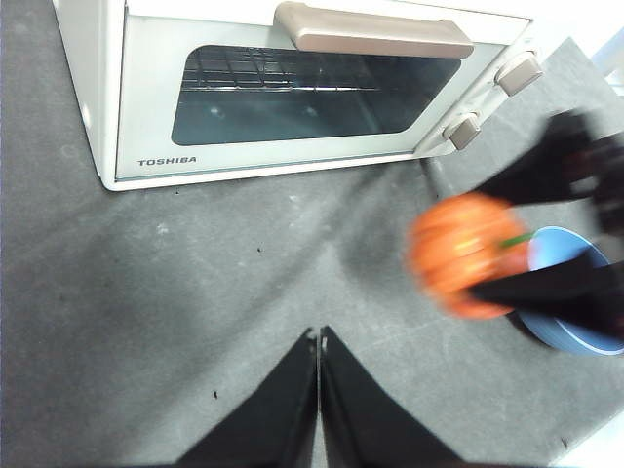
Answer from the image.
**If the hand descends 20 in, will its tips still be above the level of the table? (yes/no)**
no

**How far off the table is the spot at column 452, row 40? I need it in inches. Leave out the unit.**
7.6

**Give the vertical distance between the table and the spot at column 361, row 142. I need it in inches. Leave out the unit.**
2.2

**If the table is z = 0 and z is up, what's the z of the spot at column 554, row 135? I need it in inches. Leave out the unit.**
7.3

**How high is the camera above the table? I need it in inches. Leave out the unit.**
12.7

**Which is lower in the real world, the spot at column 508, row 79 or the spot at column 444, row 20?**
spot at column 508, row 79

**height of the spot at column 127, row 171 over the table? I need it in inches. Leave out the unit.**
1.7

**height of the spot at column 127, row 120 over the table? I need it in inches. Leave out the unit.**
3.8

